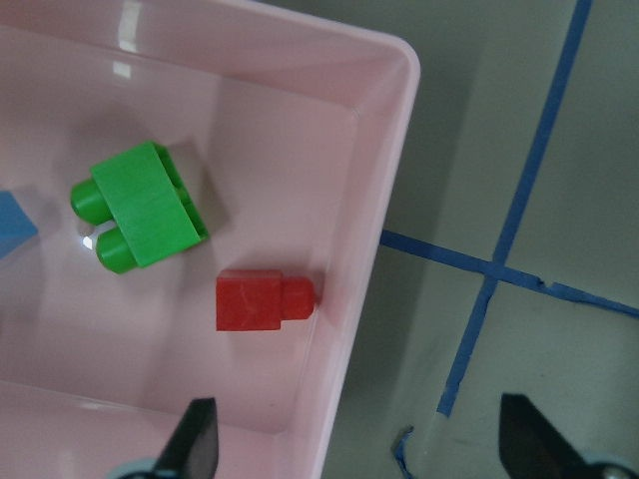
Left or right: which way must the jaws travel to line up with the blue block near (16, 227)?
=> Should be left.
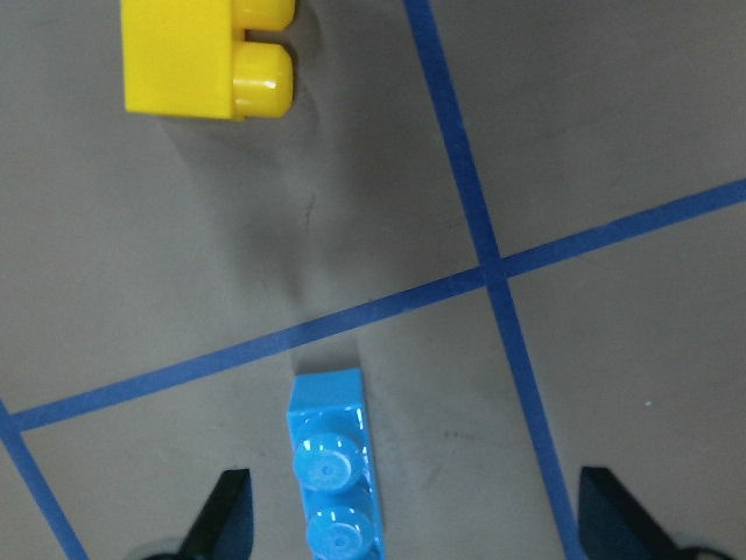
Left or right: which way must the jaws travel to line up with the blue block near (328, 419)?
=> Should be left.
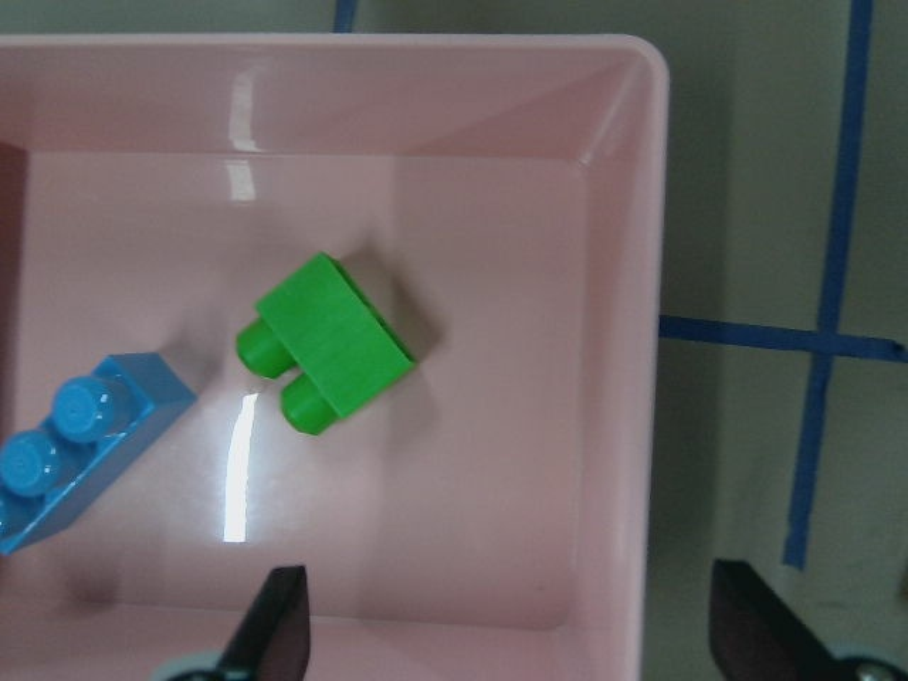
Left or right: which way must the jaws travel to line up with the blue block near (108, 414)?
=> Should be left.
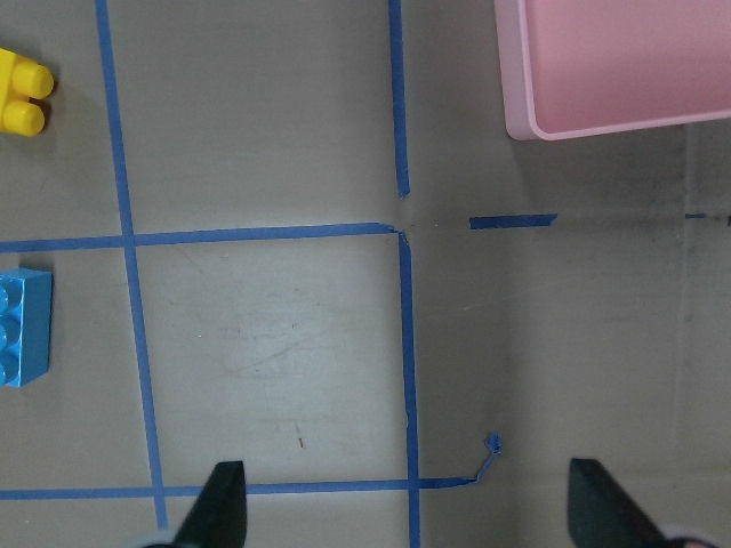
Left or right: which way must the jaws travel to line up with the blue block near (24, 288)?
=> Should be left.
